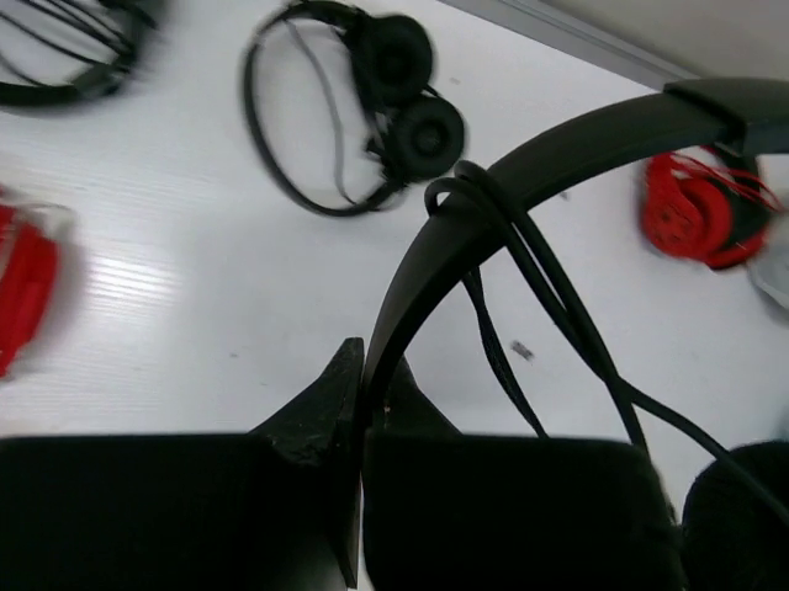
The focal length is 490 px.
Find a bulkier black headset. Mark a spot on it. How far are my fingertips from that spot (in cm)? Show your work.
Where the fingertips would meet: pixel (374, 354), depth ~ 14.9 cm
Bulkier black headset: pixel (417, 142), depth ~ 40.2 cm
Ahead = object depth - fingertip depth = 40.2 - 14.9 = 25.3 cm
Right of the fingertips ~ 2.5 cm
Down from the fingertips ~ -14.8 cm
Distance = sqrt(ahead**2 + right**2 + down**2) = sqrt(25.3**2 + 2.5**2 + (-14.8)**2) = 29.4 cm
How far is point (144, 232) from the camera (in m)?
0.357
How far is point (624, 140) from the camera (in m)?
0.072
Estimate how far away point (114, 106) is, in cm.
34.5
